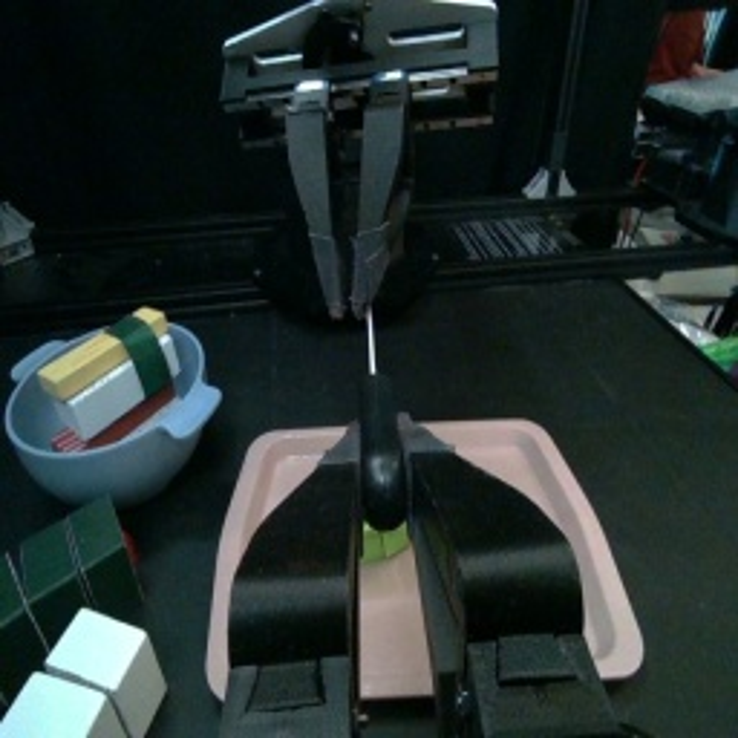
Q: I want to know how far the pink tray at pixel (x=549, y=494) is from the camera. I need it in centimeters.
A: 29.5 centimeters
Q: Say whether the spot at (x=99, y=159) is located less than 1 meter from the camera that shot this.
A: yep
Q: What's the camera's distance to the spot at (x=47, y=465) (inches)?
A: 9.8 inches
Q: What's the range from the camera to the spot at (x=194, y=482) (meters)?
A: 0.306 meters
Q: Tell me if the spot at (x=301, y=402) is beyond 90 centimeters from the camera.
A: nope
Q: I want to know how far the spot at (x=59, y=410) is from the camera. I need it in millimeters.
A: 276 millimeters
